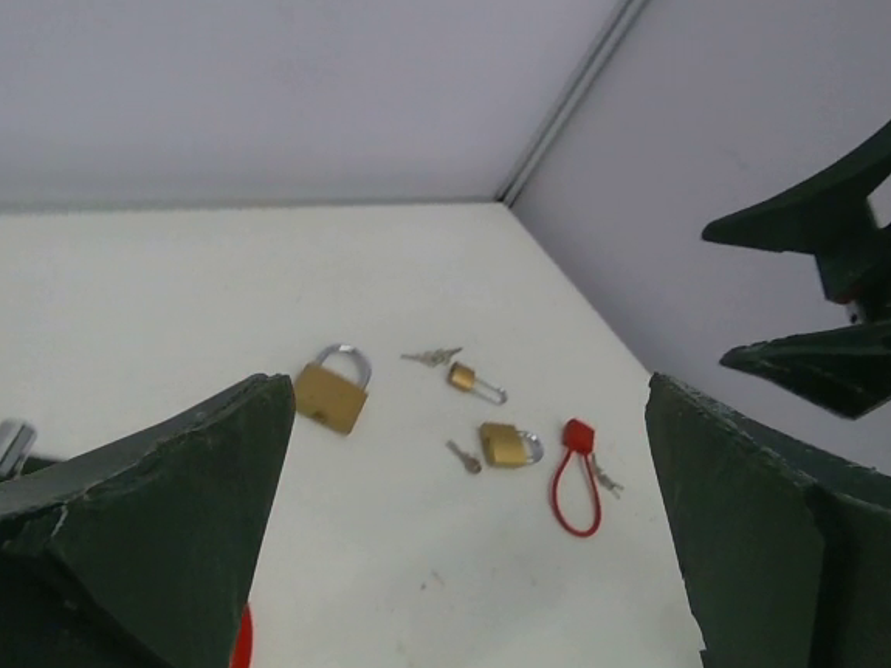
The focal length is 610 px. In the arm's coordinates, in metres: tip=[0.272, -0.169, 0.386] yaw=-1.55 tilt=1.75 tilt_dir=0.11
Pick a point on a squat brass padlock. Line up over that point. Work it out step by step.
Squat brass padlock: at (329, 399)
Spot straight below the gripper: below the picture
Error right in the picture ≈ 0.021 m
Error up in the picture ≈ 0.284 m
Picture right, in the arm's axes = (cos(yaw), sin(yaw)) = (cos(-1.55), sin(-1.55)) = (0.021, -1.000)
Picture up, in the arm's axes = (-sin(yaw), cos(yaw)) = (1.000, 0.021)
Move = error right · picture right + error up · picture up = 0.021 · (0.021, -1.000) + 0.284 · (1.000, 0.021) = (0.284, -0.015) m
Goal = tip + move = (0.272, -0.169) + (0.284, -0.015) = (0.556, -0.184) m
Distance to move = √(0.284² + (-0.015)²) = 0.284 m
Lined up already (within 0.02 m)? 0.284 ≥ 0.02, so no
